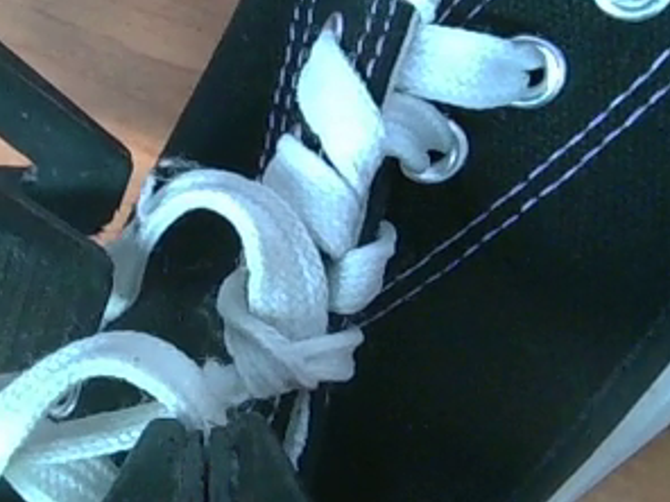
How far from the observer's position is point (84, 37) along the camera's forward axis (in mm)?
196

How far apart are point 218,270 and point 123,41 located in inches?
3.77

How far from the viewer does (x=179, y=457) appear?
81 mm

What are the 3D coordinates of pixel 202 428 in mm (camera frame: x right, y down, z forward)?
(-14, 18, 92)

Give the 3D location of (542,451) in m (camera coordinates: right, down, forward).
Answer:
(0.025, 0.024, 0.117)

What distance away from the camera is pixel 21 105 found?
128 mm

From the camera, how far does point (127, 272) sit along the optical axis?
114 millimetres

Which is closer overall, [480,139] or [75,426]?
[75,426]

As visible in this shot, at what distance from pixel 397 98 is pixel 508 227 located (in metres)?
0.02

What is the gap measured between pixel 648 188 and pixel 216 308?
0.179ft

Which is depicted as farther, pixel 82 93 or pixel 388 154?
pixel 82 93

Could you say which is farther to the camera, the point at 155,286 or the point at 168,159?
the point at 168,159

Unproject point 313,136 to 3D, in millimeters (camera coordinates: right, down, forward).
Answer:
(-3, -14, 111)

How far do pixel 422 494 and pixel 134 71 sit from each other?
11.0 centimetres

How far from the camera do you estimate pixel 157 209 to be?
11.1cm

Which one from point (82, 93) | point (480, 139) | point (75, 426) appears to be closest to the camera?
point (75, 426)

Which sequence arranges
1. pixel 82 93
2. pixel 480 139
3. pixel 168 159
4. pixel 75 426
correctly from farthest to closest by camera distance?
pixel 82 93
pixel 168 159
pixel 480 139
pixel 75 426

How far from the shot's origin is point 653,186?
114 millimetres

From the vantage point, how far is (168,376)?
9.5 centimetres

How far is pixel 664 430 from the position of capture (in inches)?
5.34

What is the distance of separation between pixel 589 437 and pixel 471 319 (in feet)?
0.07

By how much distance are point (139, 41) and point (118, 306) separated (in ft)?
0.30

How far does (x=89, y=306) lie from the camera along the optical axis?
108 mm
